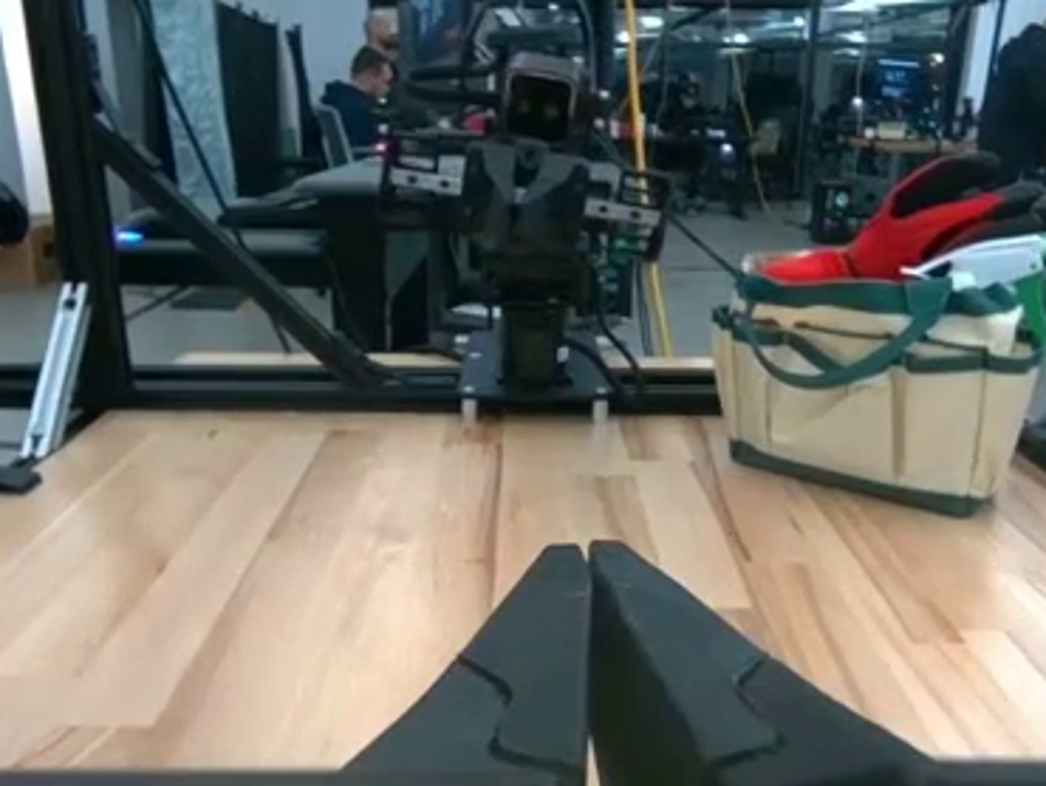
### Would the bag at [880, 371] be too wide to fit between fingers spread 6 centimetres apart?
yes

### The bag at [880, 371] needs to end up where the green-and-white spray bottle at [1005, 261] is; how far left/right, up/down and forward/back should it go by the camera's axes?
7.5 centimetres right; 6.7 centimetres up; 0.5 centimetres back

